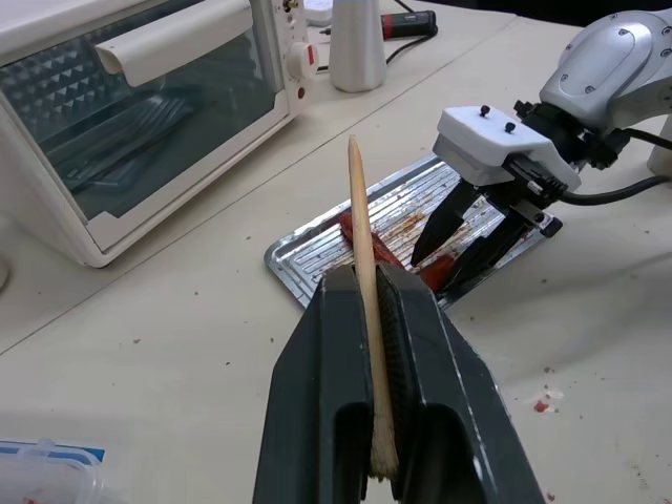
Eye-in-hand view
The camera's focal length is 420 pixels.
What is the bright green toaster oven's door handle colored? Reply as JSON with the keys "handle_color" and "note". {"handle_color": "white", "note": "The toaster oven is white, not bright green."}
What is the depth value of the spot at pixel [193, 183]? 378 mm
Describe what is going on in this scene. A dark gripper in the foreground holds a pointed wooden stick, while a second robot arm reaches over a metal tray with reddish pieces of food on it. They are working on a pale tabletop dotted with crumbs, with a white toaster oven to the left.
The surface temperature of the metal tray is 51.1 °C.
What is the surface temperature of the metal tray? 51.1 °C
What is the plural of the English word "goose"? Geese
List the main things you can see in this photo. Toaster oven, robot arm, grippers, metal tray, wooden stick, reddish food, plastic container
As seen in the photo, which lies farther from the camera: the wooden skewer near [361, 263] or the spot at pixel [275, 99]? the spot at pixel [275, 99]
